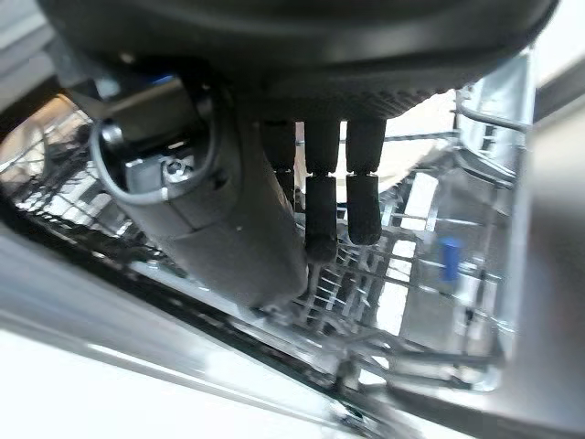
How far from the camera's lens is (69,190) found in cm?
16.4

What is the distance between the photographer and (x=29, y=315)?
5.40 inches

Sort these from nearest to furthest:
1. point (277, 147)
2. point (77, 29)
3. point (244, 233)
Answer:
point (77, 29)
point (244, 233)
point (277, 147)

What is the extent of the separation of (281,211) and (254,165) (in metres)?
0.02

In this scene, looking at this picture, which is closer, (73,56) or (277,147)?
(73,56)

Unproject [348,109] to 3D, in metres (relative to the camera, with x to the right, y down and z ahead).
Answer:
(0.016, -0.033, 0.077)

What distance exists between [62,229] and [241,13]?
0.505 feet

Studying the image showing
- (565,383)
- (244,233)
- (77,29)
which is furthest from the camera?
(565,383)

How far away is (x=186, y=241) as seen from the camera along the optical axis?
2.45 inches

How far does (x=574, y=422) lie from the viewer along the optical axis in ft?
0.65

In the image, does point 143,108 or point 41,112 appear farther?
point 41,112

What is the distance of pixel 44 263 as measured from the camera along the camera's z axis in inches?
5.09

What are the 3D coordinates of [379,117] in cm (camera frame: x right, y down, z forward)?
(2.8, -3.5, 8.7)

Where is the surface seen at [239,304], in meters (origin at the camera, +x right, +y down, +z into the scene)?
(-0.020, 0.028, 0.104)

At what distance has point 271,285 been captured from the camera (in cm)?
9.1

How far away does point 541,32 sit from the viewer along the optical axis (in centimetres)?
5.0

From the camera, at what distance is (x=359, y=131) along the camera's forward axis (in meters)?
0.12

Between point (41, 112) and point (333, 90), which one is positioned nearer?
point (333, 90)

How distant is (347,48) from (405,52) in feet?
0.04

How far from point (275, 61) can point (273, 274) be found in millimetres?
59

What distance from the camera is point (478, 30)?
1.89 inches

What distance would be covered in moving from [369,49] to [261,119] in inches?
1.13
